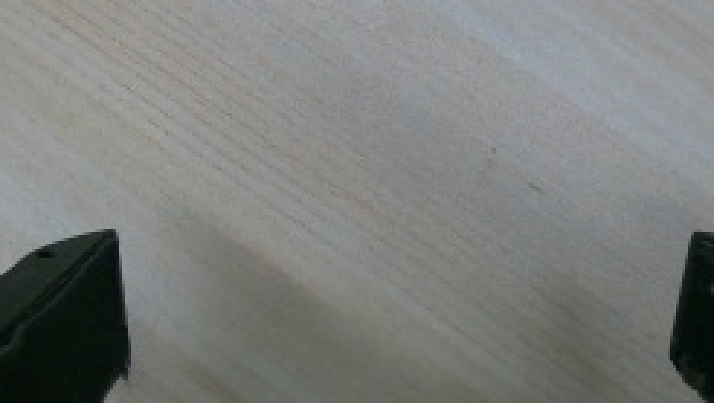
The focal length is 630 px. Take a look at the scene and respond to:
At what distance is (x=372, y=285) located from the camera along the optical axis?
0.12 meters

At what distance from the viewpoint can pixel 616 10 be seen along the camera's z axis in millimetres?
128

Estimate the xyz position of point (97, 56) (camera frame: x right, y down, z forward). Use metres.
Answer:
(-0.052, -0.029, 0.124)

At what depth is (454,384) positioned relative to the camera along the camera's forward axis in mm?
117

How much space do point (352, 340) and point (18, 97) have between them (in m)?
0.08

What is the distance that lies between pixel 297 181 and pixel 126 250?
0.116 feet

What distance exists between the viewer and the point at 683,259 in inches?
4.77

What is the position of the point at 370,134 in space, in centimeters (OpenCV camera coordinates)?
(0.2, -1.3, 12.3)

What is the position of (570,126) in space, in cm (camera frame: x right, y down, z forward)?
(4.2, -1.5, 12.4)

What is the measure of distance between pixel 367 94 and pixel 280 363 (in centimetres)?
5.4

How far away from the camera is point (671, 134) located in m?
0.12

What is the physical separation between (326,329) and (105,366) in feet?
0.14

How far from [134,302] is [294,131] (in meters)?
0.04

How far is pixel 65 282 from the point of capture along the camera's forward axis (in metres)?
0.07

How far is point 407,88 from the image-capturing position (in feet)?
0.41

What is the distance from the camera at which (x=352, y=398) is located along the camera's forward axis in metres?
0.12

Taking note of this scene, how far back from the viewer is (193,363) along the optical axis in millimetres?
116

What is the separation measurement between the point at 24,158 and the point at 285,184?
51mm
